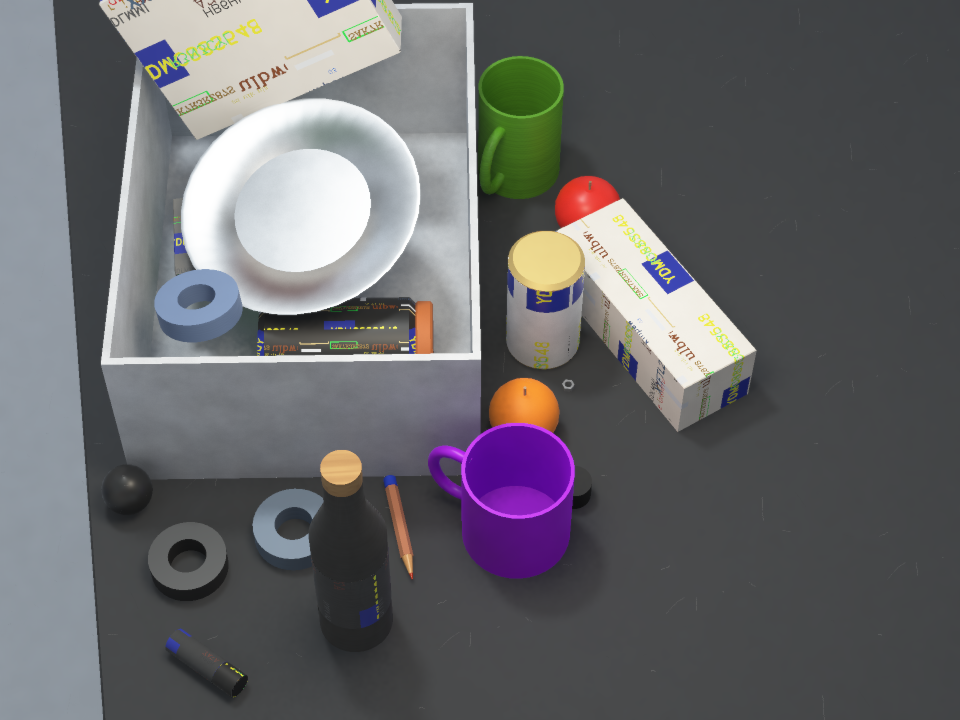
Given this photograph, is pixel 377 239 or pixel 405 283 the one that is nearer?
pixel 377 239

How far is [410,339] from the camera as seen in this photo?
5.458 ft

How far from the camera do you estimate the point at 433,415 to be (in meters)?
1.612

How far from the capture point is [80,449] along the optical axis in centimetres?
254.6

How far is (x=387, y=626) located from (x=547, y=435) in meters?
0.202

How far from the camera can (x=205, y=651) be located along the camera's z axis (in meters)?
1.565

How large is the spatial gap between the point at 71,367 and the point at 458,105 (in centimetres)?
94.3

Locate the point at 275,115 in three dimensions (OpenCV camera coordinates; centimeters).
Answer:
(-18.0, -21.5, 172.5)

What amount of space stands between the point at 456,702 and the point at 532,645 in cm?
8.0

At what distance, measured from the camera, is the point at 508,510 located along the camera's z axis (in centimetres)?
166.1

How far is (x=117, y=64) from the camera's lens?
1.971 meters

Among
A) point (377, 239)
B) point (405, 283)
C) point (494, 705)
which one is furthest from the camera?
point (405, 283)

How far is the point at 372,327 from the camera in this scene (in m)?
1.665

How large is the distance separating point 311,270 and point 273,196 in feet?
0.272

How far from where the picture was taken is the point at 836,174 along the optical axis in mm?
1888

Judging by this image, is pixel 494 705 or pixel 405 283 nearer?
pixel 494 705

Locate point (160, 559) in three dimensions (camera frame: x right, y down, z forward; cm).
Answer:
(-26.4, 16.5, 161.5)

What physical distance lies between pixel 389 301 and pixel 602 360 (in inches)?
8.16

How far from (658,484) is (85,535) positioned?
1.029m

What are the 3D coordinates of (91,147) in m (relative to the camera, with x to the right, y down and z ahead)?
(-0.378, -0.207, 1.906)

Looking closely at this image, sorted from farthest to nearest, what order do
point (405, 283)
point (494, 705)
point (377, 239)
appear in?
1. point (405, 283)
2. point (377, 239)
3. point (494, 705)

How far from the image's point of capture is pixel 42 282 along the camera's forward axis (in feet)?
8.880
